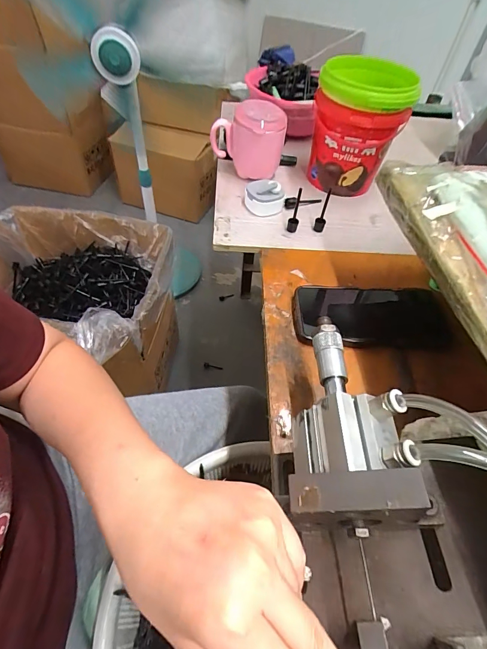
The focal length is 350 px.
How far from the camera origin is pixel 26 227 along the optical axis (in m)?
0.948

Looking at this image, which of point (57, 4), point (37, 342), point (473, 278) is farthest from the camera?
point (57, 4)

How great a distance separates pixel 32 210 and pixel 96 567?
2.835 feet

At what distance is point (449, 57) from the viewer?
126.9 centimetres

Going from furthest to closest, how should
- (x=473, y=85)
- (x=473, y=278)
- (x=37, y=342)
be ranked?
(x=473, y=85)
(x=37, y=342)
(x=473, y=278)

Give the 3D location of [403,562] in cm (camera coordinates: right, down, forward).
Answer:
(10.0, 14.8, 21.6)

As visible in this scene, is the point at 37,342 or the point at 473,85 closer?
the point at 37,342

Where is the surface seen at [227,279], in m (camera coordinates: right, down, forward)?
(-0.068, -0.183, 1.425)

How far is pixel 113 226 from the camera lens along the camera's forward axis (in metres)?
0.912

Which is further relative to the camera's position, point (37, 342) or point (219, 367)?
point (219, 367)

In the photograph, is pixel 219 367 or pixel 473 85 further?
pixel 219 367

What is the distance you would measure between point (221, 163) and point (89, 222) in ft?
1.599

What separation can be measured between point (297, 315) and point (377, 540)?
220 millimetres

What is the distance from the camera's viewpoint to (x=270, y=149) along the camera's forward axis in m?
0.517

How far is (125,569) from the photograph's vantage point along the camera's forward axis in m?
0.167

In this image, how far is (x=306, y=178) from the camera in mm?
573

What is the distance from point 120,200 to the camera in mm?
1743

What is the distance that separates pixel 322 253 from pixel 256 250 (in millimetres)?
87

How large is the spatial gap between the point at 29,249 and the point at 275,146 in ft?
2.681

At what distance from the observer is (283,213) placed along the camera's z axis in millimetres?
515

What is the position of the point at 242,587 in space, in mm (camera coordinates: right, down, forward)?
(-1, 106, 139)

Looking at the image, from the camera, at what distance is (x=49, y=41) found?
1193mm

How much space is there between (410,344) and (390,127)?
0.995 feet
